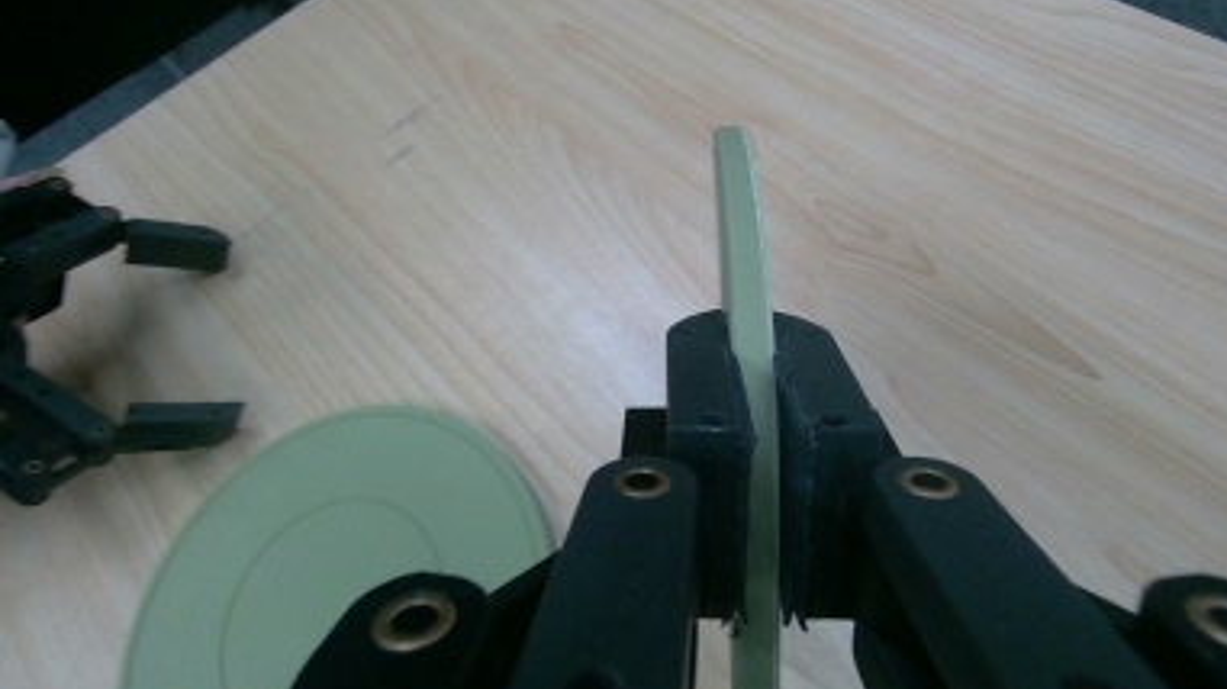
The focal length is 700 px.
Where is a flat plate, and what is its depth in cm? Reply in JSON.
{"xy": [330, 552], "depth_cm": 25.7}
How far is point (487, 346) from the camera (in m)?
0.30
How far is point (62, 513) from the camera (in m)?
0.29
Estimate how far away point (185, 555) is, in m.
0.26
